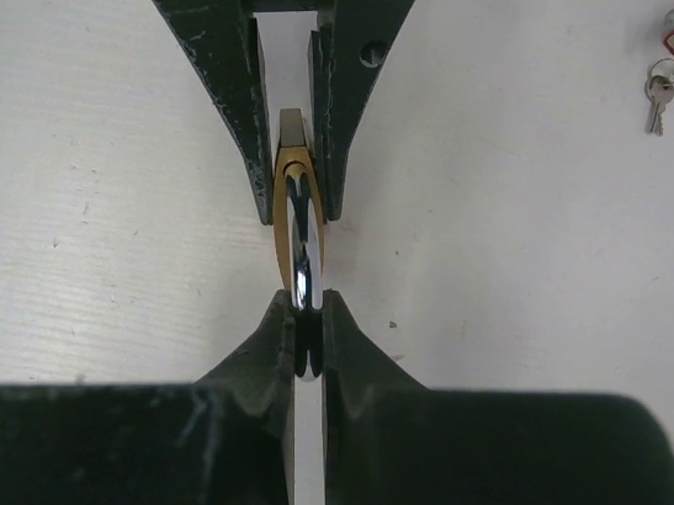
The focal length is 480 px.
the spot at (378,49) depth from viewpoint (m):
0.128
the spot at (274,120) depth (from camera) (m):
0.232
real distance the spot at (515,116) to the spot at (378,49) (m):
0.150
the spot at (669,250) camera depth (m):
0.262
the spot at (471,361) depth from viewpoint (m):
0.241
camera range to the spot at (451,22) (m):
0.250
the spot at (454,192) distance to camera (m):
0.245
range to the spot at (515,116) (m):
0.252
